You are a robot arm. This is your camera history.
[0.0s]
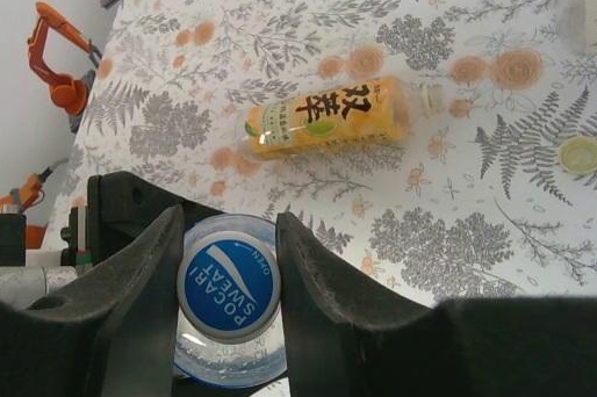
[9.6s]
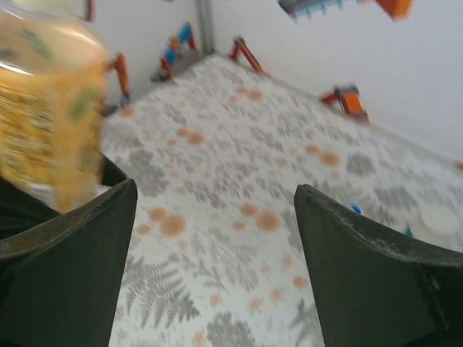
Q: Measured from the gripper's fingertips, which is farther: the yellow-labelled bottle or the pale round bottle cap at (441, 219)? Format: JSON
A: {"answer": "pale round bottle cap"}
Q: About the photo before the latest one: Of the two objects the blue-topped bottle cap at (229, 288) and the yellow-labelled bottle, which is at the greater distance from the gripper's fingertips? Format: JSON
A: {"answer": "yellow-labelled bottle"}
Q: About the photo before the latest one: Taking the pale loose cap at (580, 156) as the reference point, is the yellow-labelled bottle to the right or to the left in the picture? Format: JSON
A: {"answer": "left"}
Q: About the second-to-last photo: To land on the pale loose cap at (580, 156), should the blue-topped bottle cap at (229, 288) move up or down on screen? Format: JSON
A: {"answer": "up"}
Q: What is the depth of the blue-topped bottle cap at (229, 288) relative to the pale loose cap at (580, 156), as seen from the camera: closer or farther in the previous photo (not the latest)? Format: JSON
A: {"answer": "closer"}
